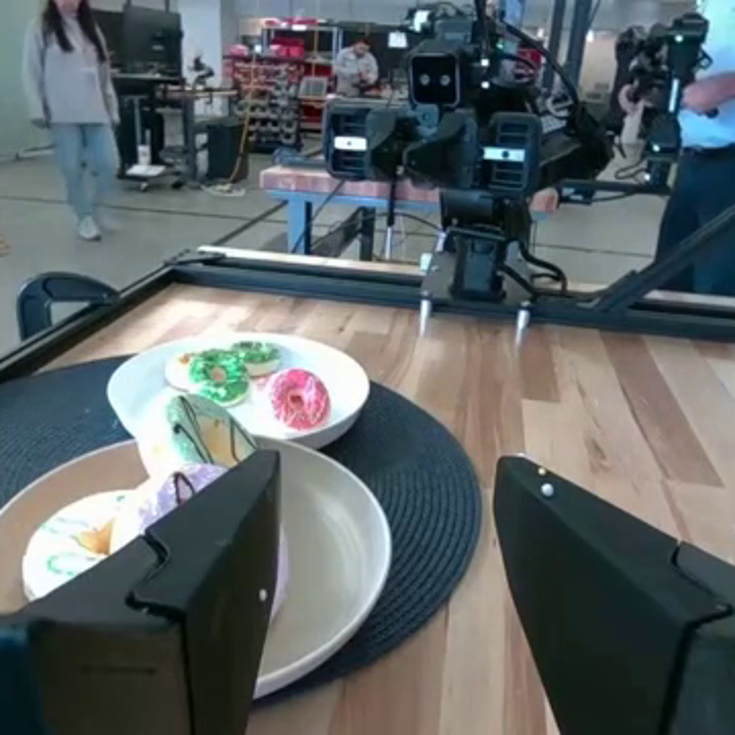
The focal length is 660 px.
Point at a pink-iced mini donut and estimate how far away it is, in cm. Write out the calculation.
Pixel: (299, 390)
Endpoints: (272, 400), (329, 400)
Size in pixels = 329 − 272 = 57 px
Physical size ≈ 4.1 cm
Distance from the camera = focal length × physical size ÷ size in pixels = 660 × 4.1 ÷ 57 = 47.5 cm
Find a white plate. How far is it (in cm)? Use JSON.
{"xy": [333, 521], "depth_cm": 36.5}
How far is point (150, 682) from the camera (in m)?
0.05
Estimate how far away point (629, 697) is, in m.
0.07
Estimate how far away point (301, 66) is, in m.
4.18
